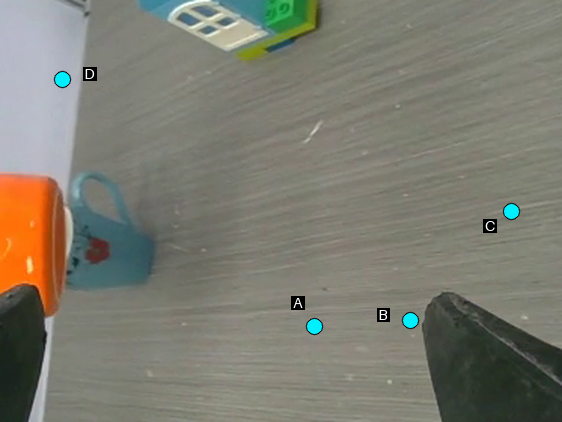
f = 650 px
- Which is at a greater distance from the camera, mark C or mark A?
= mark A
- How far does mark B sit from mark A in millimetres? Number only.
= 87
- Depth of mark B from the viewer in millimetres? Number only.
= 447
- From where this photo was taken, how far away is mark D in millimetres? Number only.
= 947
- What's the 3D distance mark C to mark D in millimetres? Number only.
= 734
